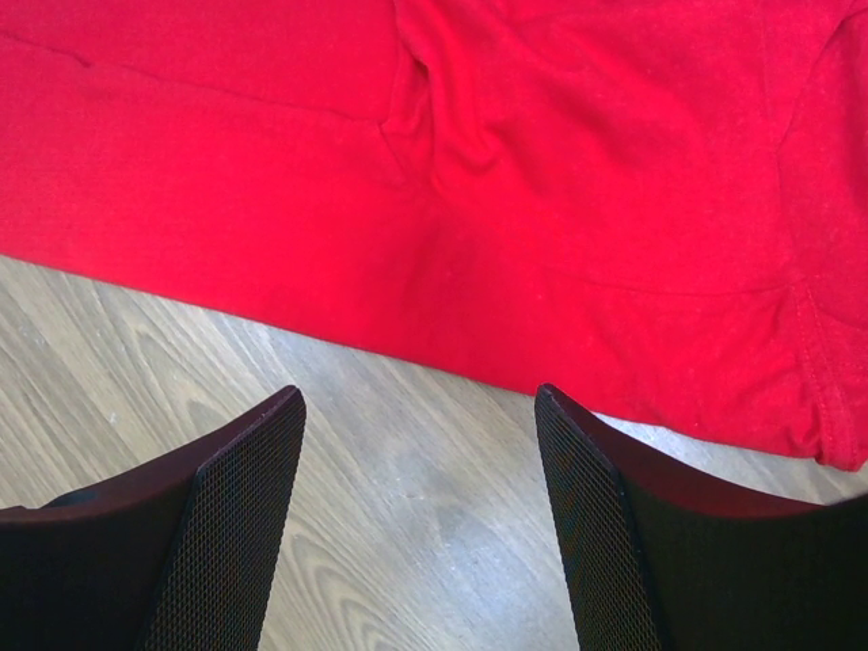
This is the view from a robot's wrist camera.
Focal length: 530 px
### In which direction and by how much should the end effector translate sideways to align with the red fabric at column 604, row 200?
A: 8 cm to the right
B: 8 cm to the left
A

### How far away along the pointing direction is the red fabric at column 604, row 200 from the gripper fingertips?
A: 12 cm
B: 7 cm
A

